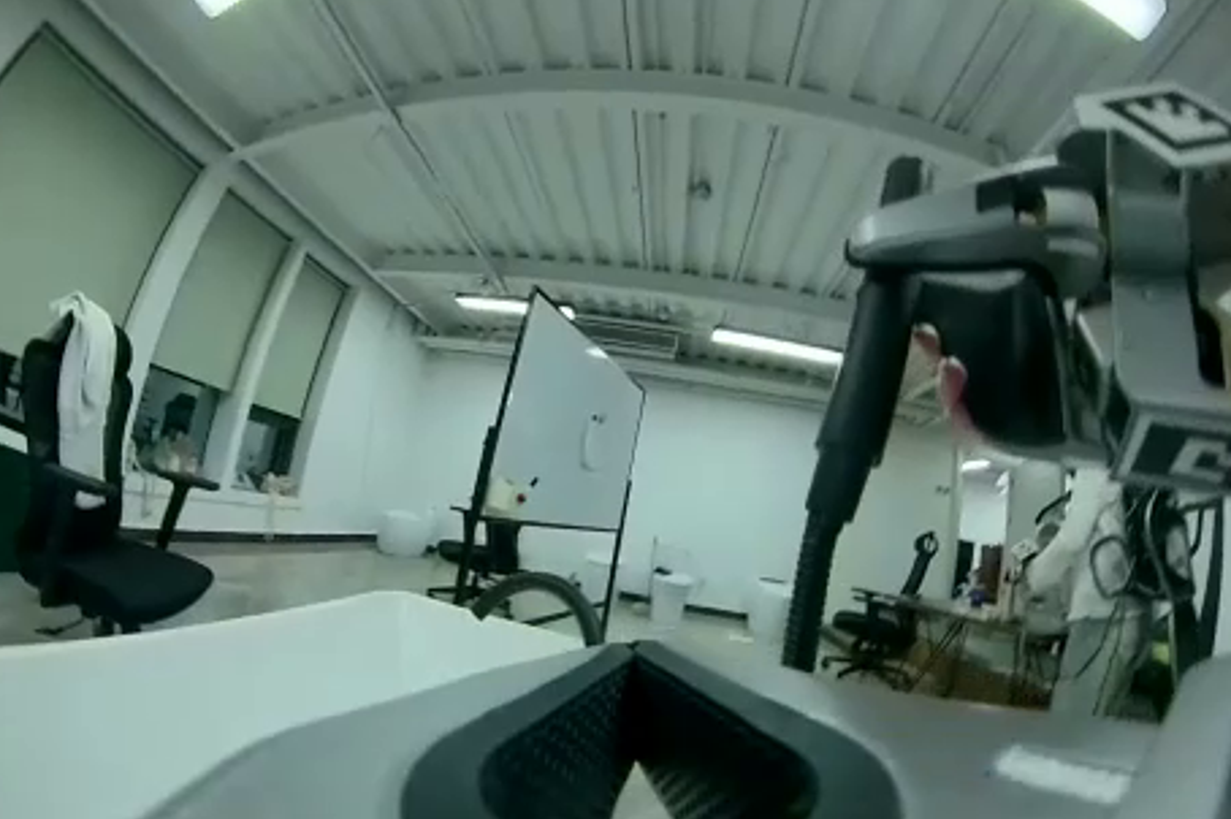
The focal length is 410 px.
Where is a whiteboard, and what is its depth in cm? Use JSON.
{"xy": [570, 405], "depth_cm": 177.1}
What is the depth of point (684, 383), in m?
4.483
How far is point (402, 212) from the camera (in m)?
2.770
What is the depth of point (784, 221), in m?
2.315
